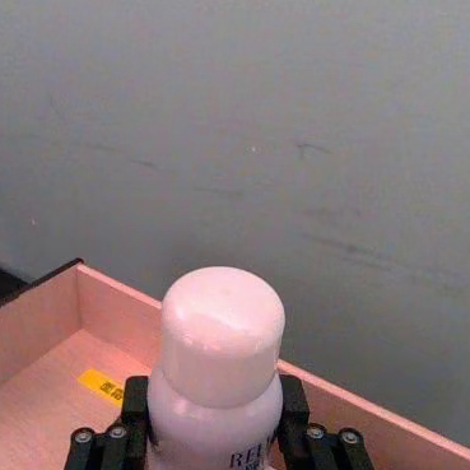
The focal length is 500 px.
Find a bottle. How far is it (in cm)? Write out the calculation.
Pixel: (213, 389)
Opposite edges: (149, 384), (280, 388)
Apparent span = √((280 − 149)² + (388 − 384)²) = 131 px
True span ≈ 3.8 cm
Depth = focal length × true span ÷ apparent span = 500 × 3.8 ÷ 131 = 14.5 cm
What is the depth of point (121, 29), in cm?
34.9
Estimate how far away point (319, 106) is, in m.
0.29
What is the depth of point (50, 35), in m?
0.39
